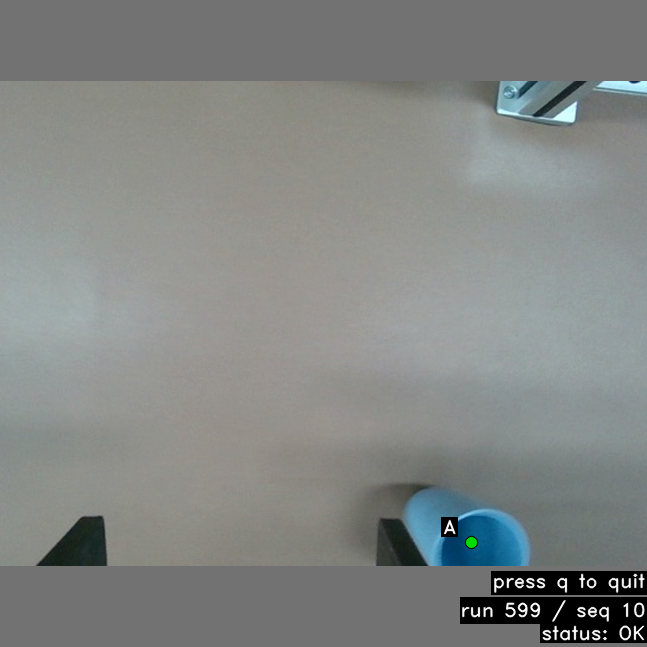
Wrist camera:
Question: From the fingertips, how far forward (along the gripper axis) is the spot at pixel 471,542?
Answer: 25.9 centimetres.

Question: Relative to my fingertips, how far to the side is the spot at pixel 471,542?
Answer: It comes to 20.0 centimetres right.

